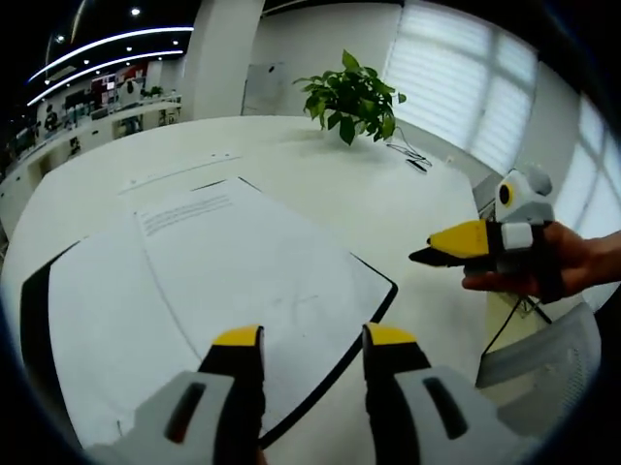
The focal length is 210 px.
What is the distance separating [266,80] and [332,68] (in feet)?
3.693

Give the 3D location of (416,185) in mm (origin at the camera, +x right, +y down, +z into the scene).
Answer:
(320, -145, 561)

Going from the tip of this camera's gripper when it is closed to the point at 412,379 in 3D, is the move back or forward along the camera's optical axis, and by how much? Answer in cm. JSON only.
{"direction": "back", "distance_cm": 6.2}

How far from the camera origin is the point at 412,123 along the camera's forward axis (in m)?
1.808

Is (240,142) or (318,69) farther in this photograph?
(318,69)

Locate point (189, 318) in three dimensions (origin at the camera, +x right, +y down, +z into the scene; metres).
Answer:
(-0.101, 0.070, 0.135)

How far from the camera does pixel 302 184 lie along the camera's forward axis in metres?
0.379

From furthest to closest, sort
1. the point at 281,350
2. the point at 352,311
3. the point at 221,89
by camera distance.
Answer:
the point at 221,89
the point at 352,311
the point at 281,350

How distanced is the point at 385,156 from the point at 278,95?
2630 millimetres

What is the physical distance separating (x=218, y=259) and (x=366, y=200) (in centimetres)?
29.3

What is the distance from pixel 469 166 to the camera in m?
1.613

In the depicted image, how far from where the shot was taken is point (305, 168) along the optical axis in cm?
45.0

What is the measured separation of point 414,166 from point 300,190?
677 millimetres

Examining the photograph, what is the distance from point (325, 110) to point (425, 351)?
745 millimetres

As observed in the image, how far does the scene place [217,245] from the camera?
0.669 ft

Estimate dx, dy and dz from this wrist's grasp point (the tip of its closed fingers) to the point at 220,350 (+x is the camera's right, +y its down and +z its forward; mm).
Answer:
(-44, -7, -43)

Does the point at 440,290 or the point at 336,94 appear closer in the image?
the point at 440,290

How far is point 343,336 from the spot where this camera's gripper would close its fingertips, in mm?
52

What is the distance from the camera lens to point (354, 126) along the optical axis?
2.024ft

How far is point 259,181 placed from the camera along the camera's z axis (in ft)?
1.168

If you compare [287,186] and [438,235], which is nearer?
[438,235]

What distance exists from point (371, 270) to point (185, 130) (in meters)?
0.800

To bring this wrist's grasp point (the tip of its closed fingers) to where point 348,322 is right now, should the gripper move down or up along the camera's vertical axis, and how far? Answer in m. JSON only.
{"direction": "down", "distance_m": 0.020}

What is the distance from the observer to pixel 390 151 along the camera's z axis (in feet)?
2.985

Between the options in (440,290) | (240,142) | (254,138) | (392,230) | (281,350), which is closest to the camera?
(281,350)

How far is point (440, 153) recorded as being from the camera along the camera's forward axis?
1.771m

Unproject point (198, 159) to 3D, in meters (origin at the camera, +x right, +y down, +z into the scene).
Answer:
(-0.260, -0.167, 0.393)
